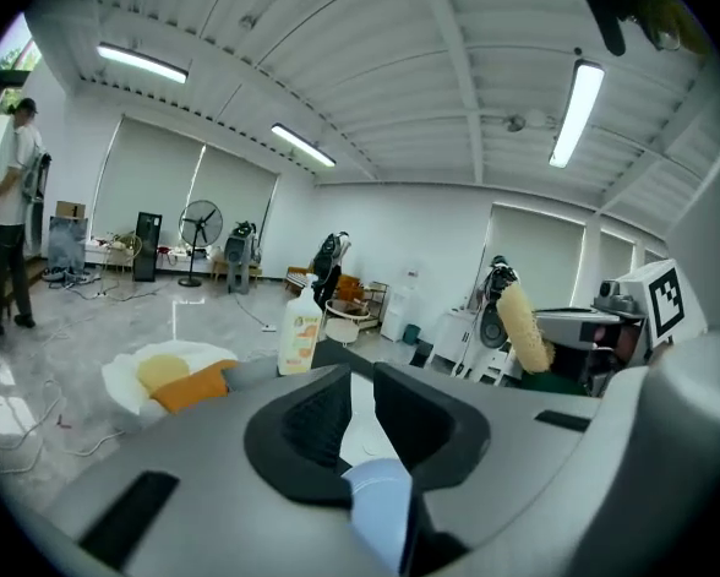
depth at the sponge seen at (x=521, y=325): 0.15 meters
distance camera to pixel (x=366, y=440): 0.42 meters
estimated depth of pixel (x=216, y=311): 2.01 meters
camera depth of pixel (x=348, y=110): 1.72 meters
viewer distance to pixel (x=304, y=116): 1.77 meters
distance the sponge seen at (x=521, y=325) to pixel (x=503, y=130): 2.49 meters
